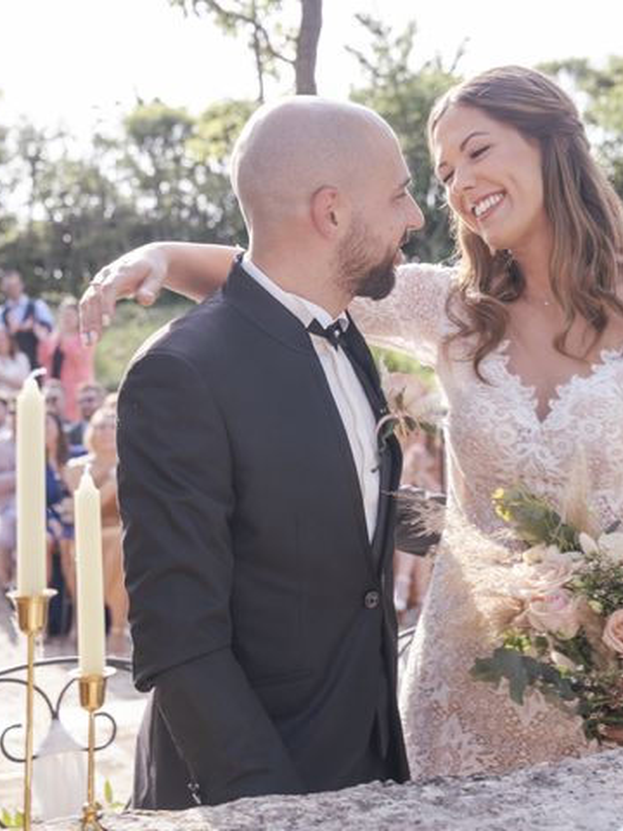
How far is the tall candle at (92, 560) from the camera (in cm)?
157.1
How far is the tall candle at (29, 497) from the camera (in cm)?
147.6
